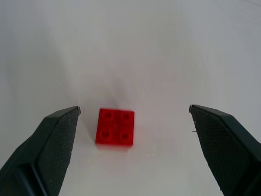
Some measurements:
For a 6.2 cm opening, is the red cube at column 115, row 126 narrow enough? Reply YES or NO.
YES.
